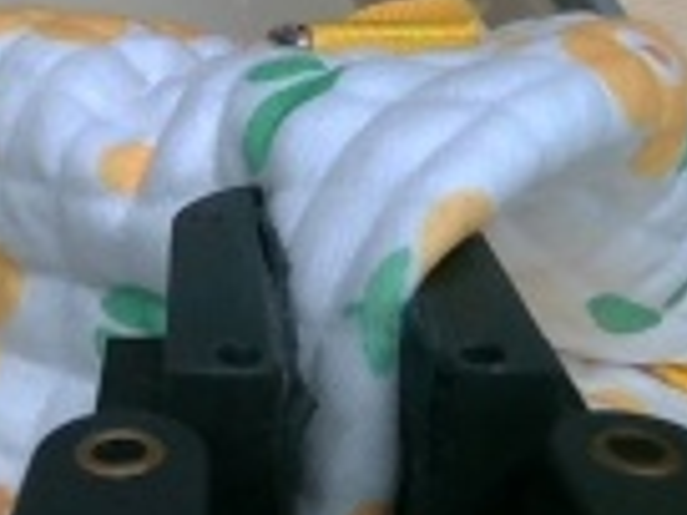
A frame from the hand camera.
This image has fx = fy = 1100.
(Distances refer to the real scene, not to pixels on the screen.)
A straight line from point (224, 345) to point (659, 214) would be 3 inches long.
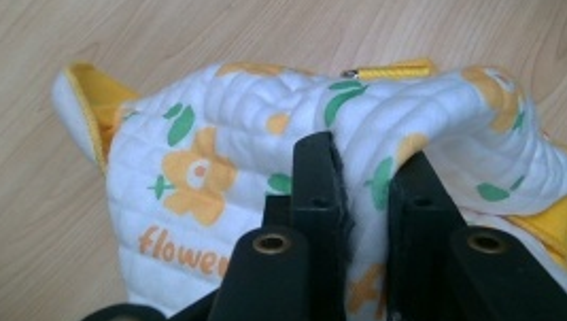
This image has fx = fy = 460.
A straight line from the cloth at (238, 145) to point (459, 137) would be 3 inches long.
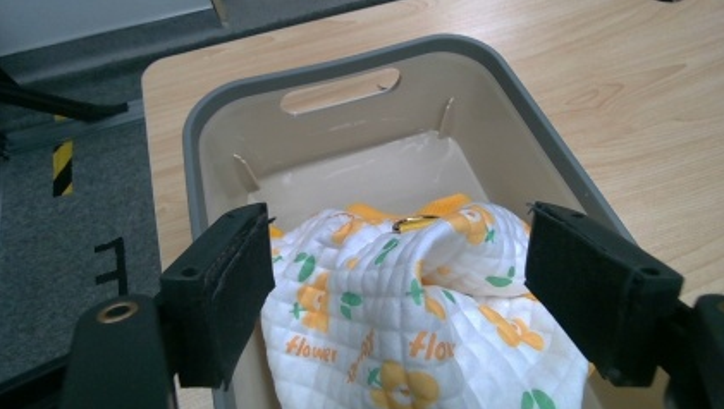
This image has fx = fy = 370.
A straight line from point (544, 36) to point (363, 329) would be 14 inches long.
